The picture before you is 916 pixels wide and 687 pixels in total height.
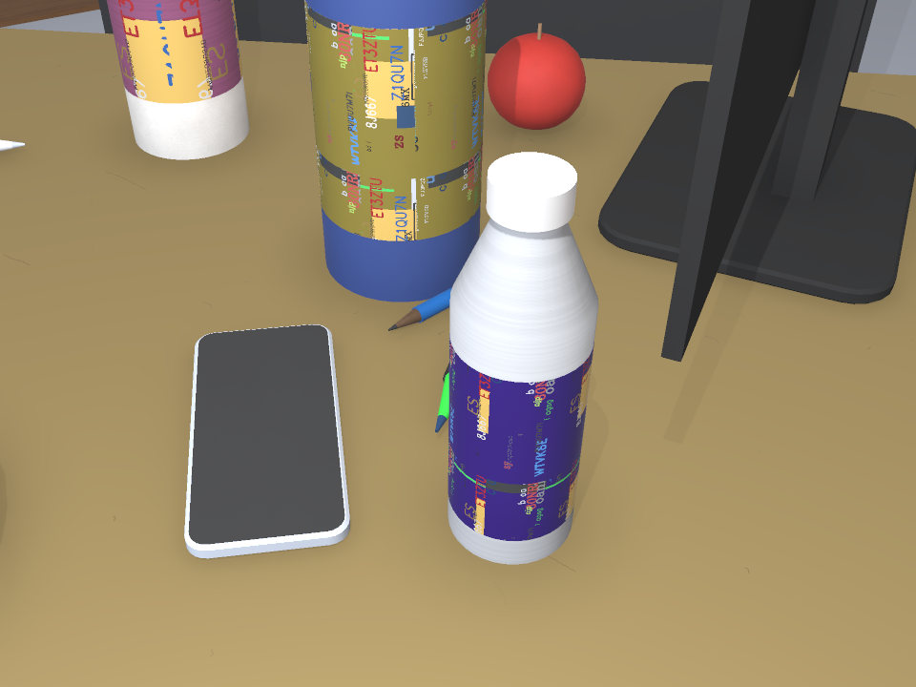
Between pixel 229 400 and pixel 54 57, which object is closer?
pixel 229 400

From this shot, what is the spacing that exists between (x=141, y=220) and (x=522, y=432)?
34.0 centimetres

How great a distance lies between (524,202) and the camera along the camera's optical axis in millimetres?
345

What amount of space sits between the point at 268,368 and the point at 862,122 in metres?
0.45

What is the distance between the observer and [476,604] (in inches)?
16.86

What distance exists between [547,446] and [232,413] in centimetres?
17.0

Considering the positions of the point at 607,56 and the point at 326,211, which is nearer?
the point at 326,211

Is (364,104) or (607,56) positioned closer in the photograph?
(364,104)

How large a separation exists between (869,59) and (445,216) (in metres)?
2.03

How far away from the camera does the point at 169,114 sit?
0.67m

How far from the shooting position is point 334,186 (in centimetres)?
55.0

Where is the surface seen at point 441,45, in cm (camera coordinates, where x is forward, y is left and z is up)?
(49.2, 0.8, 13.7)

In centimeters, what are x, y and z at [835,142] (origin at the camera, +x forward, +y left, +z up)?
(70.1, -24.8, 13.2)

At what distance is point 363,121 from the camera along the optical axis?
0.51m

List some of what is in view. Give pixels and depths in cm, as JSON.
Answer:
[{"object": "bottle", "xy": [520, 366], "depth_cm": 37.4}]

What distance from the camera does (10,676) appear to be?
0.40m

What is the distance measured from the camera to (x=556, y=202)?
0.35 meters

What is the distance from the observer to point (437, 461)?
1.604 ft
